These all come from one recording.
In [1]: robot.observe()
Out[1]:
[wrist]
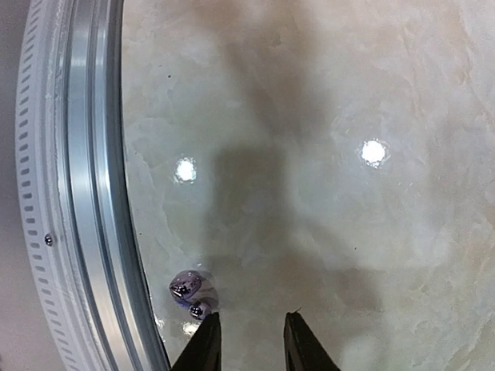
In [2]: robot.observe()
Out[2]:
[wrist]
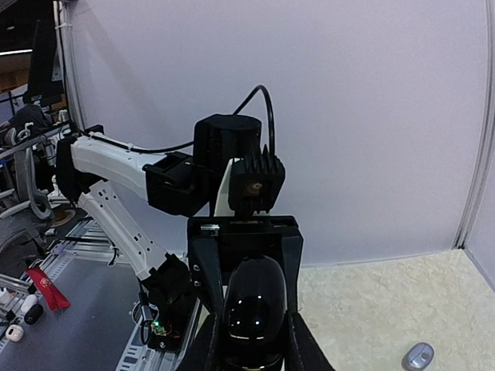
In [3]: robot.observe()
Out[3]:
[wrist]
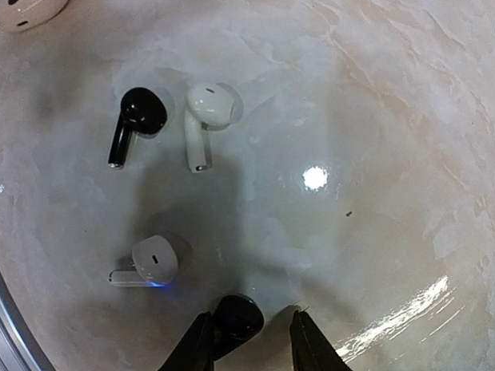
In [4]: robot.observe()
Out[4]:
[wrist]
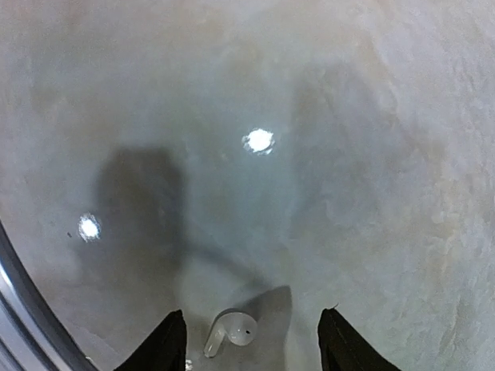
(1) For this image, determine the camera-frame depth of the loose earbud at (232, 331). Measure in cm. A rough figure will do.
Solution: 12
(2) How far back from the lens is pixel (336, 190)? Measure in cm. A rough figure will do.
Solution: 12
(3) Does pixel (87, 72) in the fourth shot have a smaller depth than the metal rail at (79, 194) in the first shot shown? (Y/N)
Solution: Y.
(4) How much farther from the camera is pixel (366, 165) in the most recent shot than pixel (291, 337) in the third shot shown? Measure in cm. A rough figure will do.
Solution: 3
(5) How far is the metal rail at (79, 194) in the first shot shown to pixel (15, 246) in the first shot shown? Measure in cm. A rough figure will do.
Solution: 13
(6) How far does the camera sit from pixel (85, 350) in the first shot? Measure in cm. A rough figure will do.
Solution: 18
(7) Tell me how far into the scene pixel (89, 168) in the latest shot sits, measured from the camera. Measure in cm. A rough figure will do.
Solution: 11
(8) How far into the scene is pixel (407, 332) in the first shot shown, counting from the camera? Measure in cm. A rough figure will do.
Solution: 12
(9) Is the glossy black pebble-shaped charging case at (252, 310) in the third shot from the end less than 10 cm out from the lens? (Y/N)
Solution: Y.
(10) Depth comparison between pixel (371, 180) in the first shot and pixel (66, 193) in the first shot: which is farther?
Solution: pixel (66, 193) in the first shot
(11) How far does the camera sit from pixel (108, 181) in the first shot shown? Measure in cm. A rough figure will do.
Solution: 16
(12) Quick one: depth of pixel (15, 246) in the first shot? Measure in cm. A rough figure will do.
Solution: 20
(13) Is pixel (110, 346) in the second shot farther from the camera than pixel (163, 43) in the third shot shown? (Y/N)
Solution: Y.
